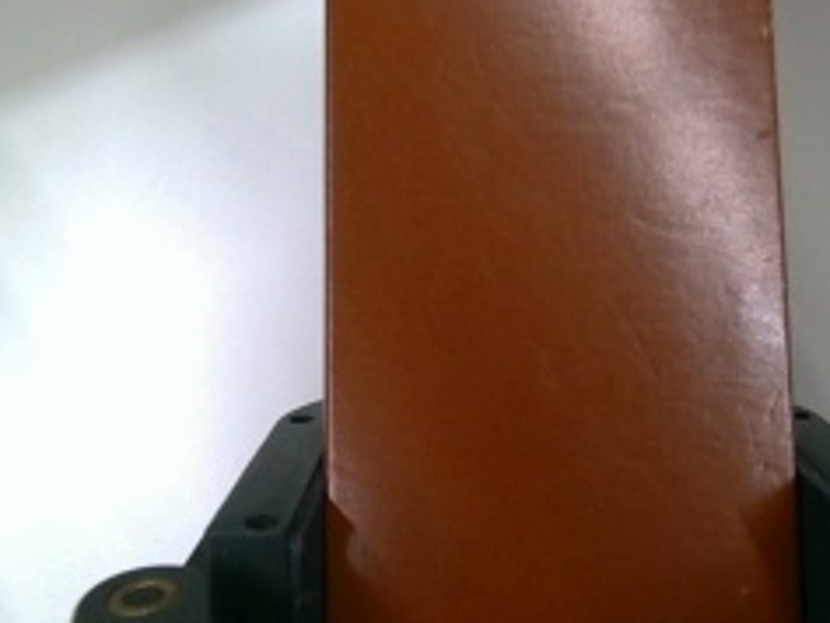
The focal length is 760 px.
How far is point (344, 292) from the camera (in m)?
0.080
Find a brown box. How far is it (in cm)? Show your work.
Location: (548, 400)
Endpoints: (331, 400), (789, 397)
Size in the image = sqrt((789 - 331)^2 + (400 - 397)^2) = 458 px
Actual size ≈ 4.8 cm
Distance from the camera = focal length * actual size / size in the image = 760 * 4.8 / 458 = 8.0 cm
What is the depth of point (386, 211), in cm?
8.1
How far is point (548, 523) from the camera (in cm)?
7.8
